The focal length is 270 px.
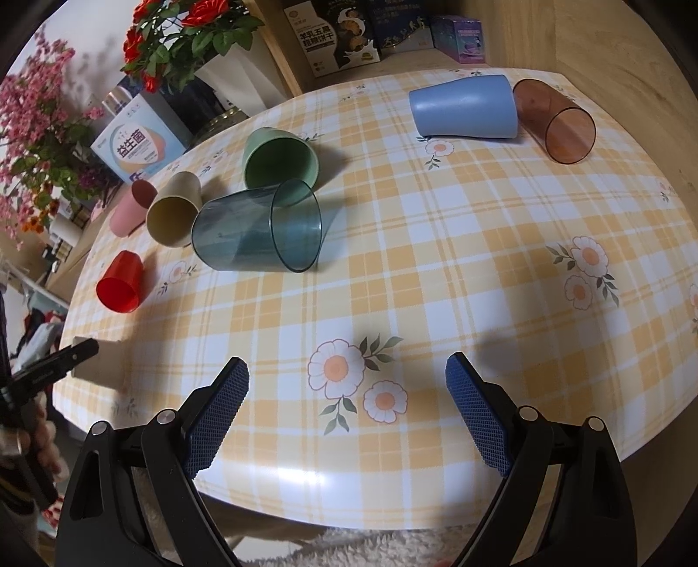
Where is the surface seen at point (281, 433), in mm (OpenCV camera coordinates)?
(-42, 96, 159)

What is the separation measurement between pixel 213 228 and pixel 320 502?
206mm

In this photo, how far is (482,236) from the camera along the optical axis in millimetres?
180

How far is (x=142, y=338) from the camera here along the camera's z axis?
246 millimetres

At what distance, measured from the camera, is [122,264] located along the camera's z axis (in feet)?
0.850

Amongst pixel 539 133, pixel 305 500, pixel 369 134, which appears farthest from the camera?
pixel 369 134

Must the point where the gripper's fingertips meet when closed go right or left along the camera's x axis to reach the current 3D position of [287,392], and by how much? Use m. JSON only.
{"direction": "left", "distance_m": 0.040}

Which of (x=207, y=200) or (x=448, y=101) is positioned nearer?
(x=448, y=101)

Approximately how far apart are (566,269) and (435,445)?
151mm

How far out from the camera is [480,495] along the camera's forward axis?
0.106 meters

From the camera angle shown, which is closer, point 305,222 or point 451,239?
point 451,239

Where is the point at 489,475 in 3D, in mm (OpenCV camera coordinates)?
(83, 106, 110)

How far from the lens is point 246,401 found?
17.7 centimetres

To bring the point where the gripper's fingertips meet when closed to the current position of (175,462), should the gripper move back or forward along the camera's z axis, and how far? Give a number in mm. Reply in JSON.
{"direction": "back", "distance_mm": 81}

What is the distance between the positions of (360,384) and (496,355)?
8.6cm

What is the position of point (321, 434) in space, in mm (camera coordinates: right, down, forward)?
(-14, 91, 152)

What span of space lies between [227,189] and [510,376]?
365mm

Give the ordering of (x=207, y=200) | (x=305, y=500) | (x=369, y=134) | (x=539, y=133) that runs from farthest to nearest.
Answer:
(x=207, y=200) → (x=369, y=134) → (x=539, y=133) → (x=305, y=500)

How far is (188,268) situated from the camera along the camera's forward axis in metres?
0.268

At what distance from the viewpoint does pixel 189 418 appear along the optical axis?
67 millimetres

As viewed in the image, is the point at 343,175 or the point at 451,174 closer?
the point at 451,174

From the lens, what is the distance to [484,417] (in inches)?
2.91

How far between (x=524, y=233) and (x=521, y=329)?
7.8cm

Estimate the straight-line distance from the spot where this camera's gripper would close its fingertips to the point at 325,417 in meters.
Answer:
0.053

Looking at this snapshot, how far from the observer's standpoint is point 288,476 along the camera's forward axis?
143 millimetres

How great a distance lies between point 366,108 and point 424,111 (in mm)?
139

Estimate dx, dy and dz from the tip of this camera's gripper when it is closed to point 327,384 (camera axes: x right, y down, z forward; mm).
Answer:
(-12, 24, 37)
